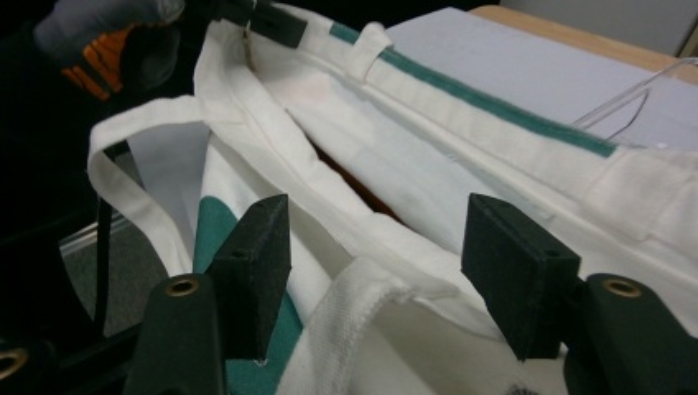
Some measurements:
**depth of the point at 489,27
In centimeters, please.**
49.4 cm.

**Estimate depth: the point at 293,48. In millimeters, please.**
282 mm.

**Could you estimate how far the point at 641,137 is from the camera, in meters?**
0.305 m.

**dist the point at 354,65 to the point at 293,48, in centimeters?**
6.2 cm.

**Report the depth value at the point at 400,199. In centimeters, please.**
22.7 cm.

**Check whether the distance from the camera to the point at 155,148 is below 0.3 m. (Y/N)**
N.

